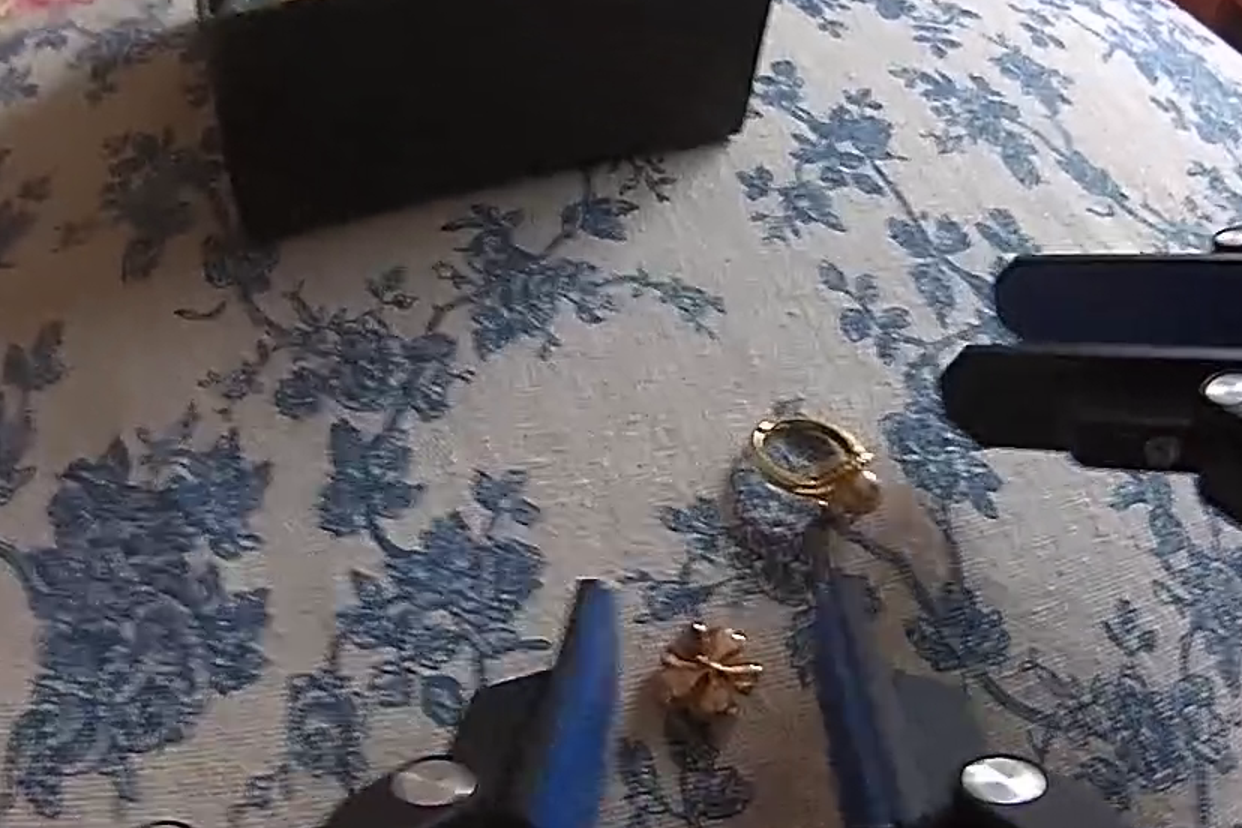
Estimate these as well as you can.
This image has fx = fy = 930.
(1) Do you know how wide the small gold flower earring is?
Solution: about 0.6 inches
